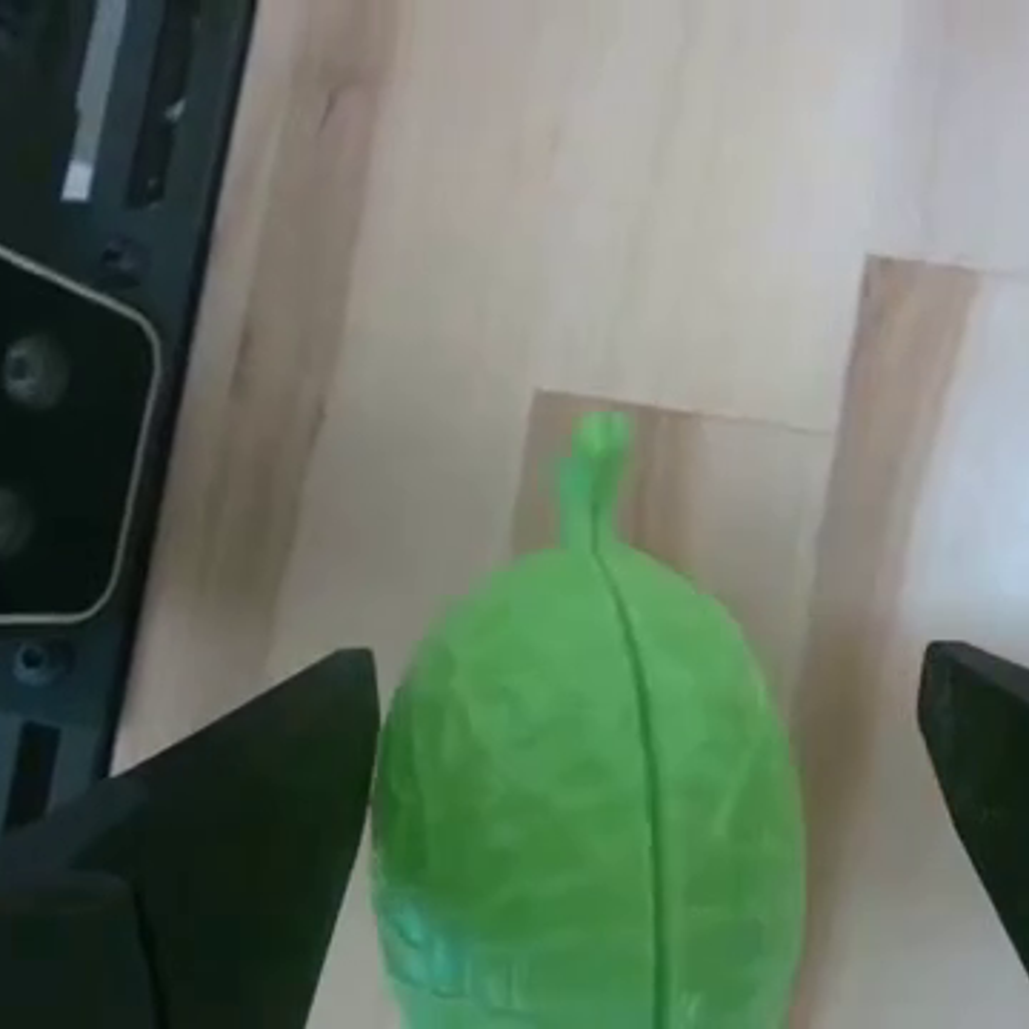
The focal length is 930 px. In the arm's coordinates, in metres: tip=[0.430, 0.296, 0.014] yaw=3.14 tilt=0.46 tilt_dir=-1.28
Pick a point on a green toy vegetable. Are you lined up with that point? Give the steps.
Green toy vegetable: pixel (590, 787)
Going straight down, the gripper lands at: (653, 677)
Error right in the image: about -0.006 m
Error up in the image: about -0.010 m
Image right, in the arm's axes = (cos(yaw), sin(yaw)) = (cos(3.14), sin(3.14)) = (-1.000, 0.002)
Image up, in the arm's axes = (-sin(yaw), cos(yaw)) = (-0.002, -1.000)
Move = error right * image right + error up * image up = -0.006 * (-1.000, 0.002) + (-0.010) * (-0.002, -1.000) = (0.006, 0.010) m
New position = tip + move = (0.430, 0.296) + (0.006, 0.010) = (0.436, 0.306) m
Length of the move = sqrt(0.006^2 + 0.010^2) = 0.012 m
Lined up (within 0.02 m)? 0.012 < 0.02, so yes
